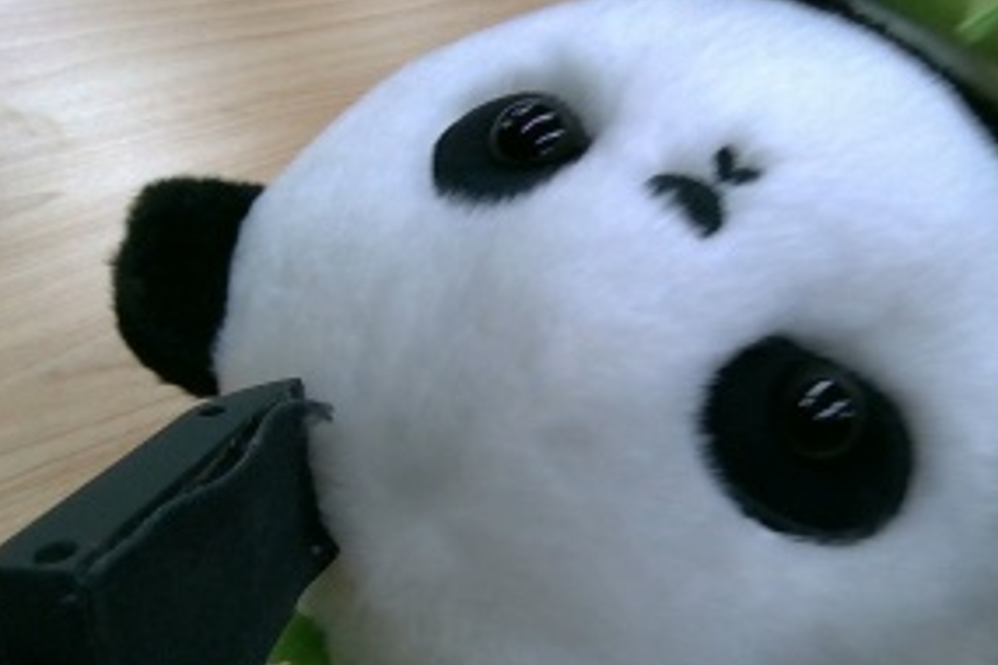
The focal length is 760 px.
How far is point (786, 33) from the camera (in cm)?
9.3
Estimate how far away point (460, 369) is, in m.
0.089
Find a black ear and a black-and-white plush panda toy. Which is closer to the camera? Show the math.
Black ear: at (173, 264), depth: about 11.0 cm
Black-and-white plush panda toy: at (709, 274), depth: about 8.4 cm
Depths: 8.4 < 11.0
Closer: black-and-white plush panda toy
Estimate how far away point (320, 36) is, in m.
0.268
